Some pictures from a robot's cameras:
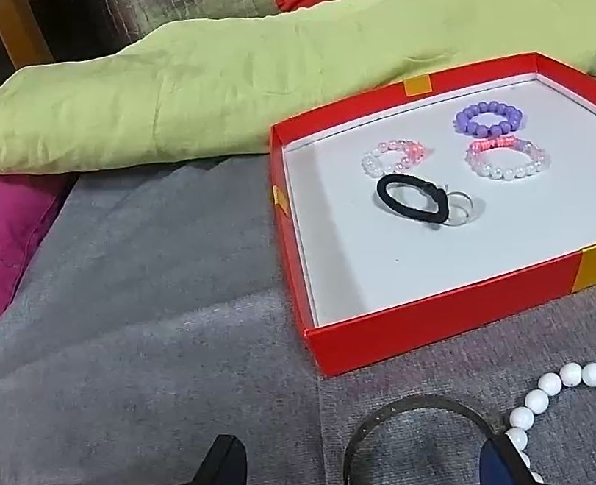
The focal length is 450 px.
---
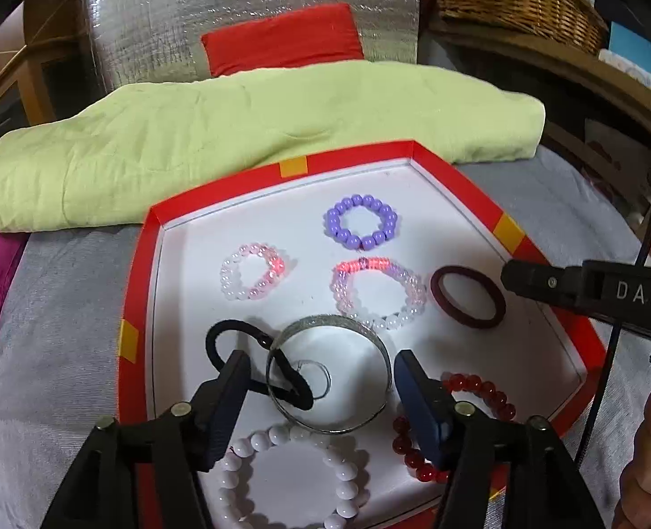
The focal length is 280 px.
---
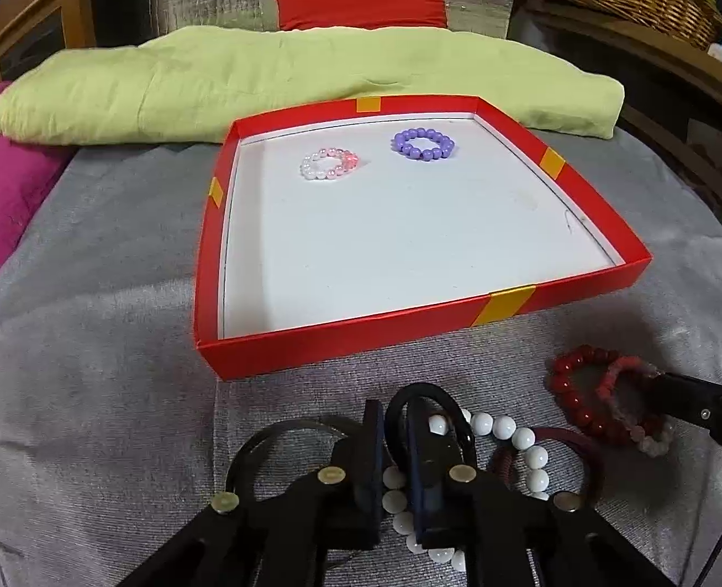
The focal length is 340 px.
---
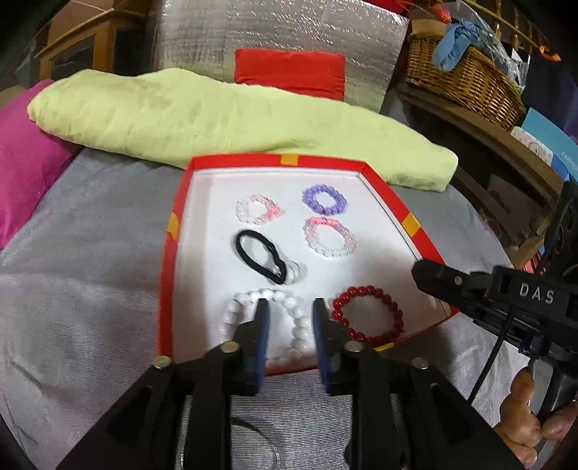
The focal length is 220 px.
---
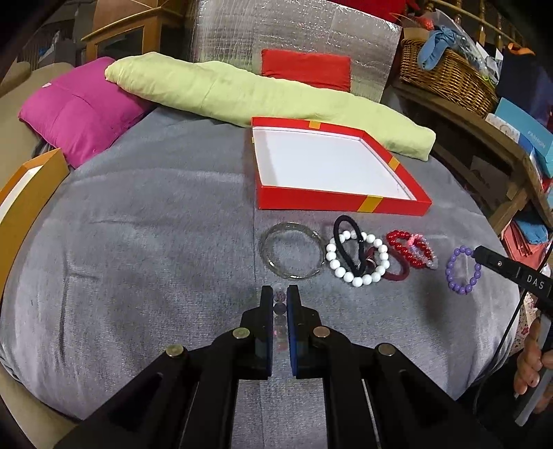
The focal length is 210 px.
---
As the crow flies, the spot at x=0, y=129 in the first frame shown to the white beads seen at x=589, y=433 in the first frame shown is 55 centimetres.
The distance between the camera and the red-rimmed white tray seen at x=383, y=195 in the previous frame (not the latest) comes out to 29 centimetres.
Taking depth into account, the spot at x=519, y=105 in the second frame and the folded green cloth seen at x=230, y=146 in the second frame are 38 centimetres apart.
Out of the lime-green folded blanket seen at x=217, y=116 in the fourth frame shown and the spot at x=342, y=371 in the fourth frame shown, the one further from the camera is the lime-green folded blanket seen at x=217, y=116 in the fourth frame shown.
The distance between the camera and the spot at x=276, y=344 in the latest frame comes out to 14 centimetres.
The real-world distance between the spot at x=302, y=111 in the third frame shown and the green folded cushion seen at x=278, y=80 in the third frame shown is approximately 5 centimetres.
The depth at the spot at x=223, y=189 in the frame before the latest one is 26 centimetres.
